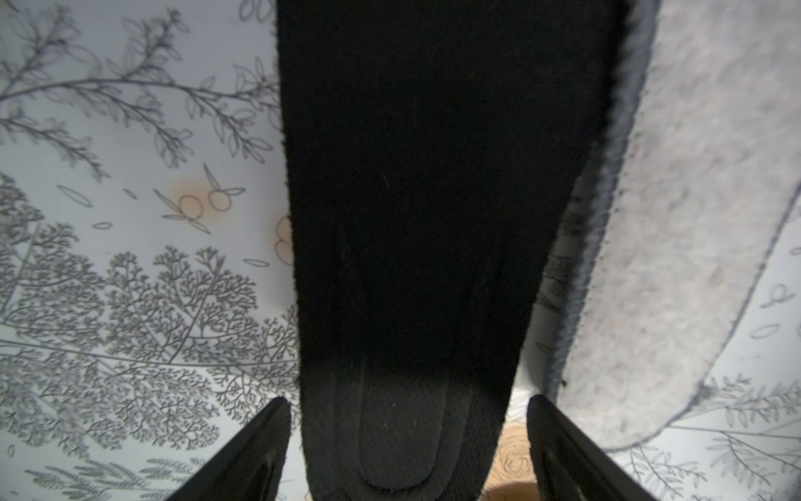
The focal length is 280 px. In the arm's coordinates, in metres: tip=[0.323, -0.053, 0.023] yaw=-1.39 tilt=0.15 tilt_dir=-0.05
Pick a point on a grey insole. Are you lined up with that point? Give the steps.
Grey insole: pixel (693, 218)
Where the gripper would land: (404, 404)
Error right in the picture ≈ 0.073 m
Error up in the picture ≈ 0.063 m
Picture right, in the arm's axes = (cos(yaw), sin(yaw)) = (cos(-1.39), sin(-1.39)) = (0.180, -0.984)
Picture up, in the arm's axes = (-sin(yaw), cos(yaw)) = (0.984, 0.180)
Move = error right · picture right + error up · picture up = 0.073 · (0.180, -0.984) + 0.063 · (0.984, 0.180) = (0.075, -0.060) m
New position = tip + move = (0.323, -0.053) + (0.075, -0.060) = (0.398, -0.113) m
Length of the move = √(0.075² + (-0.060)²) = 0.096 m
Lined up (within 0.02 m)? 0.096 ≥ 0.02, so no
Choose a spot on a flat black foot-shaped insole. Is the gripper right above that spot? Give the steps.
Flat black foot-shaped insole: pixel (432, 195)
Where the gripper would land: (404, 404)
Error right in the picture ≈ 0.007 m
Error up in the picture ≈ 0.067 m
Picture right, in the arm's axes = (cos(yaw), sin(yaw)) = (cos(-1.39), sin(-1.39)) = (0.180, -0.984)
Picture up, in the arm's axes = (-sin(yaw), cos(yaw)) = (0.984, 0.180)
Move = error right · picture right + error up · picture up = 0.007 · (0.180, -0.984) + 0.067 · (0.984, 0.180) = (0.067, 0.005) m
New position = tip + move = (0.323, -0.053) + (0.067, 0.005) = (0.390, -0.048) m
Length of the move = √(0.067² + 0.005²) = 0.067 m
Lined up (within 0.02 m)? 0.067 ≥ 0.02, so no
